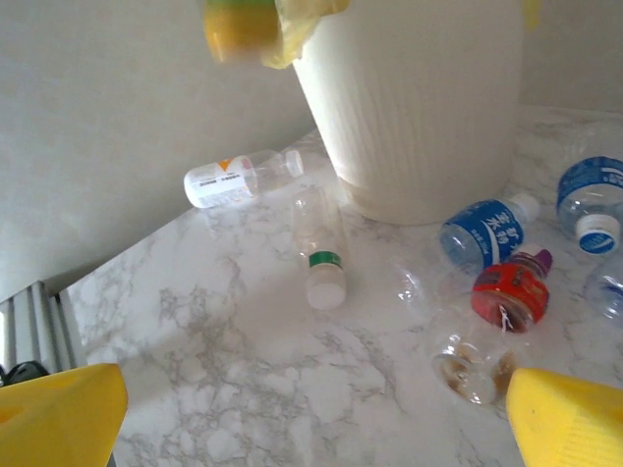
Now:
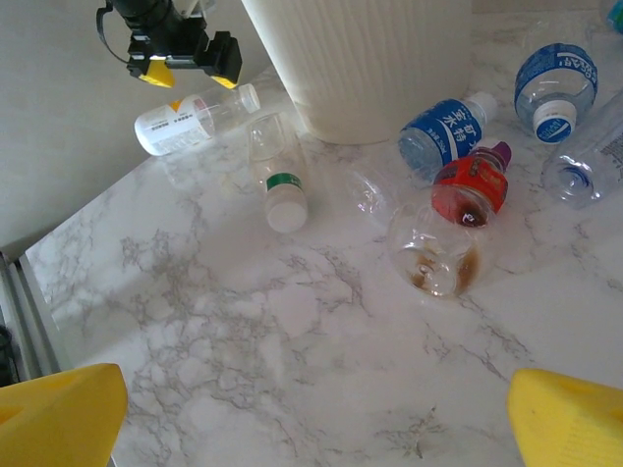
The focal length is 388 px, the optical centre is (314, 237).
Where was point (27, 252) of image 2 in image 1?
[68, 289]
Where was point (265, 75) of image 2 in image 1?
[310, 138]
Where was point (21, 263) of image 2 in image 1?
[61, 298]
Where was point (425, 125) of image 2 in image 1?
[469, 225]
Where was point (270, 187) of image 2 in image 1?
[312, 265]
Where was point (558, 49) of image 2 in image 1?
[603, 163]
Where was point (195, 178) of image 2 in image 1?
[235, 235]
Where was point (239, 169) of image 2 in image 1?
[279, 233]
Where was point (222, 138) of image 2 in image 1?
[264, 198]
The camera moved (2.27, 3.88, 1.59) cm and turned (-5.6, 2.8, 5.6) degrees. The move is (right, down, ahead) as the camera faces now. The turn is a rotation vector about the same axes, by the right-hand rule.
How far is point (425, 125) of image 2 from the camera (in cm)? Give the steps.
Match in image 1: (469, 225)
Lens distortion: small
Without the rotation = (469, 225) rotated by (5.6, -2.8, -5.6) degrees = (445, 173)
Disparity in y = 173 − 125 = 48 px
Pixels from centre = 173 − 237 = -64 px
Depth = (focal length × move down − pixels from centre × move ahead) ÷ disparity = (388 × 3.88 − (-64) × 1.59) ÷ 48 = (1505.44 − (-101.76)) ÷ 48 = 1607.2 ÷ 48 = 33.5 cm
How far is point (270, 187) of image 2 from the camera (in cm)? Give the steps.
Match in image 1: (312, 265)
Lens distortion: small
Without the rotation = (312, 265) rotated by (5.6, -2.8, -5.6) degrees = (294, 228)
Disparity in y = 228 − 187 = 41 px
Pixels from centre = 228 − 237 = -9 px
Depth = (focal length × move down − pixels from centre × move ahead) ÷ disparity = (388 × 3.88 − (-9) × 1.59) ÷ 41 = (1505.44 − (-14.31)) ÷ 41 = 1519.75 ÷ 41 = 37.1 cm
